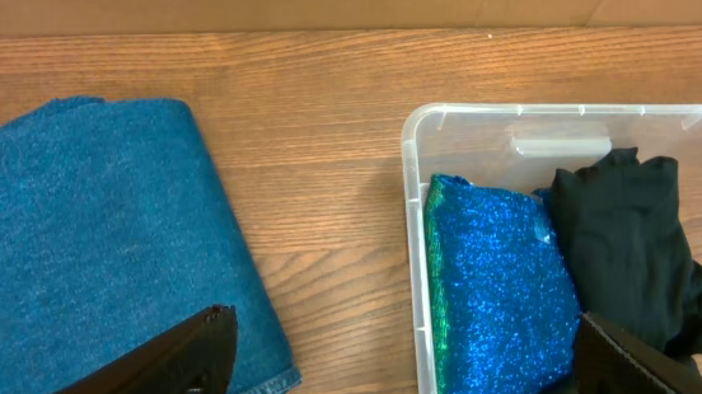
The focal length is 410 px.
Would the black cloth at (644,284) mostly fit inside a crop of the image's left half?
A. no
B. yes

A

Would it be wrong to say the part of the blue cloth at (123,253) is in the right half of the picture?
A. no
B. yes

B

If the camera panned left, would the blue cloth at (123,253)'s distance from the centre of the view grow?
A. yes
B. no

B

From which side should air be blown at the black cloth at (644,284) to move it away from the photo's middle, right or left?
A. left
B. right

A

